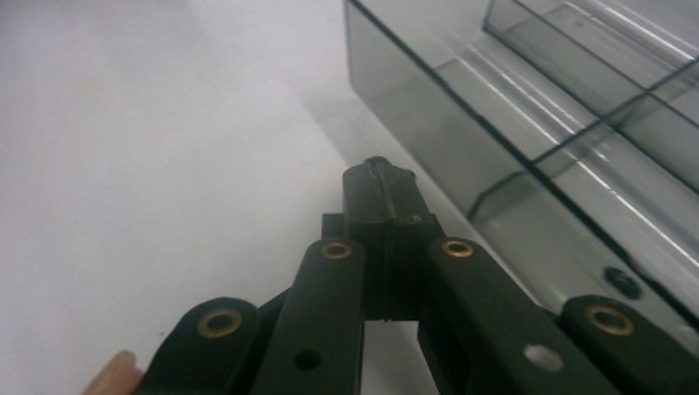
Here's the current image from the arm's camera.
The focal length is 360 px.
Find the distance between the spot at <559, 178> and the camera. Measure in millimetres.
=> Looks like 114 mm.
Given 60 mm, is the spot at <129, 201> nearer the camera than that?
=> No
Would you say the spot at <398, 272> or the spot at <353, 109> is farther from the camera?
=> That's the spot at <353, 109>.
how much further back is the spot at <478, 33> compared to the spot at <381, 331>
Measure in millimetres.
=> Roughly 55 mm.
